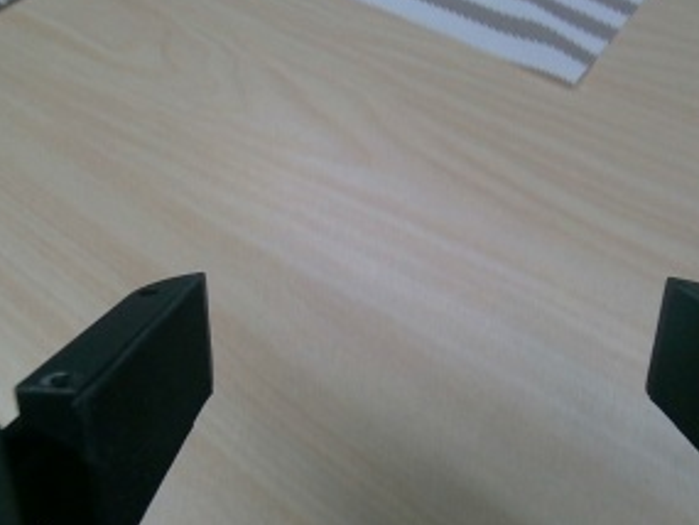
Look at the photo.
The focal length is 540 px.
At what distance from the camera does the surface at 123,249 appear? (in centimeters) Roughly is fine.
18

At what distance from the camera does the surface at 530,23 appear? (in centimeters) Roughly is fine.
23

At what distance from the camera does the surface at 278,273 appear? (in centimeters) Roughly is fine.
17

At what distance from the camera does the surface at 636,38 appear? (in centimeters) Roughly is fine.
22

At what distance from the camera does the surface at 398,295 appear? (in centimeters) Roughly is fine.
16

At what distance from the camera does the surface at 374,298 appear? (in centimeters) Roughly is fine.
16

